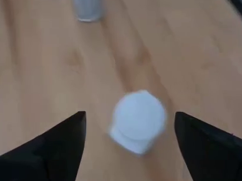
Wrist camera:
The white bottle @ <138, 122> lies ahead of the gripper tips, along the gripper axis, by 3.2cm.
